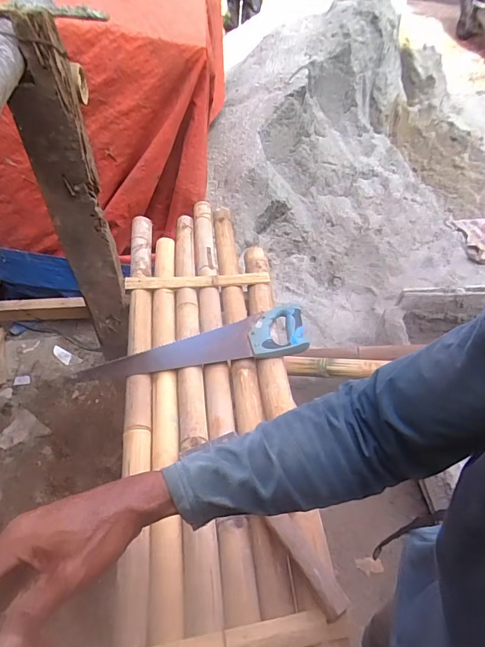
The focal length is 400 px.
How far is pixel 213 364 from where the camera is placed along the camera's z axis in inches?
33.21

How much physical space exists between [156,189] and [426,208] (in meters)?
1.807

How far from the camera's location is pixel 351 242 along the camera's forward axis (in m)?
2.302

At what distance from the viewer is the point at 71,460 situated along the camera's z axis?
153.2cm

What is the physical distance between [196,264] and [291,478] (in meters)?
0.797

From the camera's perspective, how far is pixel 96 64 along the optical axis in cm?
111.4

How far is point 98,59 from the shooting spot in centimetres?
110.8

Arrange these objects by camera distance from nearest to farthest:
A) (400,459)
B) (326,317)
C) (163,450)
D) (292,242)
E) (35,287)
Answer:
1. (400,459)
2. (163,450)
3. (35,287)
4. (326,317)
5. (292,242)

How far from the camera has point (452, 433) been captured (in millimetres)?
322

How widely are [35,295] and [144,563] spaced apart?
1463mm

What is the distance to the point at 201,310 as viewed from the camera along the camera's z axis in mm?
954

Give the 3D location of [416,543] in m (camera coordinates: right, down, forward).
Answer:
(0.234, 0.296, 0.543)

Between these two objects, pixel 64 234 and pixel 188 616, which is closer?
pixel 188 616

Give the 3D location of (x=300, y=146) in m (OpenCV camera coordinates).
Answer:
(0.311, -0.948, 2.155)

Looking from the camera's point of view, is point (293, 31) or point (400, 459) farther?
point (293, 31)

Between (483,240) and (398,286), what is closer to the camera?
(398,286)

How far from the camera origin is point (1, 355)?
185.5cm

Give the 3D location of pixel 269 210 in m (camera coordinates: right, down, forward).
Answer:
(0.141, -0.592, 2.103)

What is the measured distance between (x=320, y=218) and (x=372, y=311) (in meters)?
0.627

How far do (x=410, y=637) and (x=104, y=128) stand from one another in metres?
1.391

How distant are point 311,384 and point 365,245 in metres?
1.019

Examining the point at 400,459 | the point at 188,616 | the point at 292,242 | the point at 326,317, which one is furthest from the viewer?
the point at 292,242

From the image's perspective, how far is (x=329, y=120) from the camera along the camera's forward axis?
217.2 centimetres
